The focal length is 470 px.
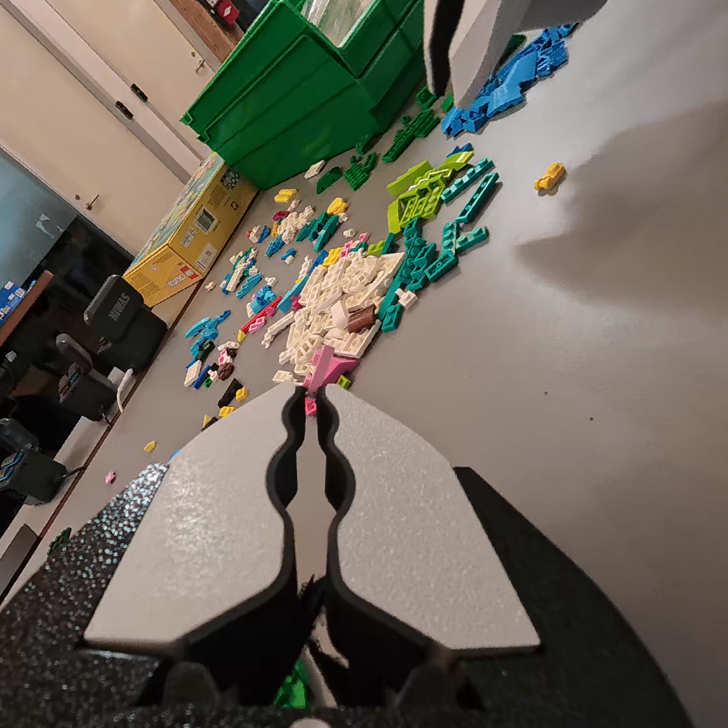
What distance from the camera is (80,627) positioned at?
56 millimetres

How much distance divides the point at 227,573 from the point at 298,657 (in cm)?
12.2

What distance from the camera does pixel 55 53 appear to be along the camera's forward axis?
373.2cm

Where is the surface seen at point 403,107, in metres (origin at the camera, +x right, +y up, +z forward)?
(0.029, 0.228, 0.474)

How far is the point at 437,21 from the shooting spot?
24.3cm

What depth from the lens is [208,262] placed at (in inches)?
23.98

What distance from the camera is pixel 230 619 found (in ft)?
0.195

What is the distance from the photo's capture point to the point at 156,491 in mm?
82

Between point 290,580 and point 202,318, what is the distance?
479 millimetres

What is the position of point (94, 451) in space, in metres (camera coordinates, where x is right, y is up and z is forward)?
(-0.310, -0.102, 0.488)

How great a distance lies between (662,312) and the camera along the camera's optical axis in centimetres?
16.9

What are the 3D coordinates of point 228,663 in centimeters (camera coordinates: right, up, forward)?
(-2.0, -4.5, 6.2)

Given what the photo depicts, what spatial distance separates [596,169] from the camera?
23.8 cm

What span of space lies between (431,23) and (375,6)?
0.221 metres

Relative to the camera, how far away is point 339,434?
104 mm

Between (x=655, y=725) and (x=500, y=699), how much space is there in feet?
0.058
